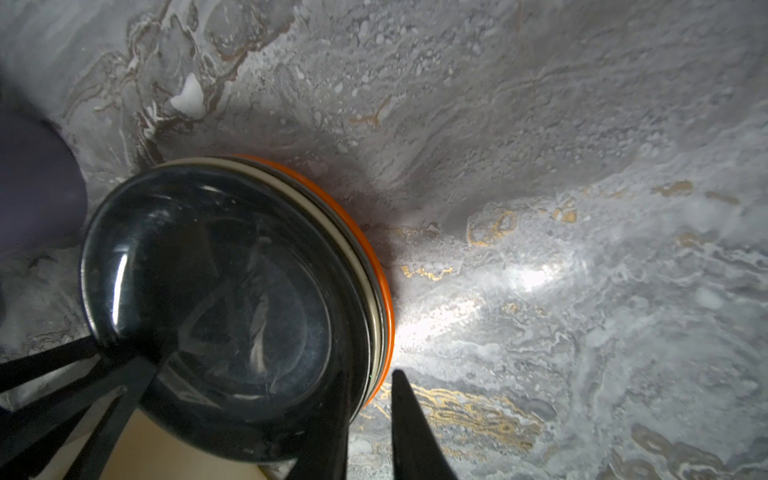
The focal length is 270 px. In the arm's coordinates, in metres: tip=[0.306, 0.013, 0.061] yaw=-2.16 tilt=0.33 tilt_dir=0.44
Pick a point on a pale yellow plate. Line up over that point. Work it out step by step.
Pale yellow plate: pixel (375, 316)
Where the gripper would land: (382, 341)
Error right in the picture ≈ -0.004 m
Error up in the picture ≈ 0.011 m
Picture right, in the arm's axes = (cos(yaw), sin(yaw)) = (cos(-2.16), sin(-2.16)) = (-0.556, -0.831)
Picture up, in the arm's axes = (-sin(yaw), cos(yaw)) = (0.831, -0.556)
Move = error right * picture right + error up * picture up = -0.004 * (-0.556, -0.831) + 0.011 * (0.831, -0.556) = (0.011, -0.003) m
Target = tip + move = (0.306, 0.013) + (0.011, -0.003) = (0.317, 0.010) m
Distance to move = sqrt(0.011^2 + (-0.003)^2) = 0.011 m
Lined up already (within 0.02 m)? 0.011 < 0.02, so yes
